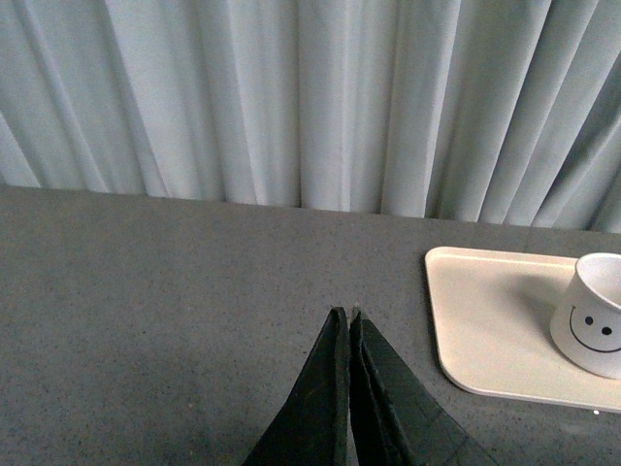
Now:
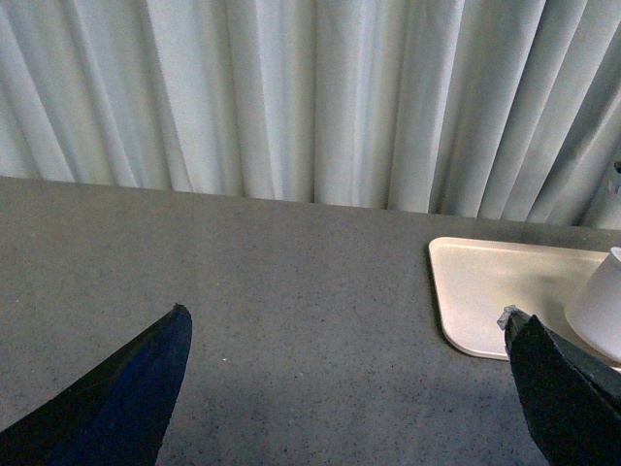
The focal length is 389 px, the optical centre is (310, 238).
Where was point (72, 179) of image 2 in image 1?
[37, 184]
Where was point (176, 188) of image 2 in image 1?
[150, 193]
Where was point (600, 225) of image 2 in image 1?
[612, 229]
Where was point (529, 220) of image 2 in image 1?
[534, 225]
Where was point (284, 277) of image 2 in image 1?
[264, 298]
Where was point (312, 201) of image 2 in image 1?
[299, 205]
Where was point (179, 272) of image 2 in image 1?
[146, 294]
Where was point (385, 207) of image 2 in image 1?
[378, 211]
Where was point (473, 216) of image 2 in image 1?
[474, 220]
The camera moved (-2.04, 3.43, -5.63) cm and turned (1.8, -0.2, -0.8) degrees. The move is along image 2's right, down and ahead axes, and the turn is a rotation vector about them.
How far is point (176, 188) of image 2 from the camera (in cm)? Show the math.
In image 1: (150, 193)
Lens distortion: small
With the camera's turn undone = (150, 193) rotated by (-1.8, 0.2, 0.8) degrees = (153, 203)
Disparity in x = 153 - 176 = -23 px
Pixels from centre = 153 - 310 = -157 px
Depth = (focal length × move right - pixels from centre × move ahead) / disparity = (389 × (-2.04) - (-157) × (-5.63)) / (-23) = (-793.56 - 883.91) / (-23) = -1677.47 / (-23) = 72.9 cm
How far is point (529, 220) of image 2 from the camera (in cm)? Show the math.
In image 1: (534, 225)
Lens distortion: small
With the camera's turn undone = (534, 225) rotated by (-1.8, 0.2, 0.8) degrees = (536, 240)
Disparity in y = 240 - 220 = 20 px
Pixels from centre = 240 - 238 = 2 px
Depth = (focal length × move down - pixels from centre × move ahead) / disparity = (389 × 3.43 - 2 × (-5.63)) / 20 = (1334.27 - (-11.26)) / 20 = 1345.53 / 20 = 67.3 cm
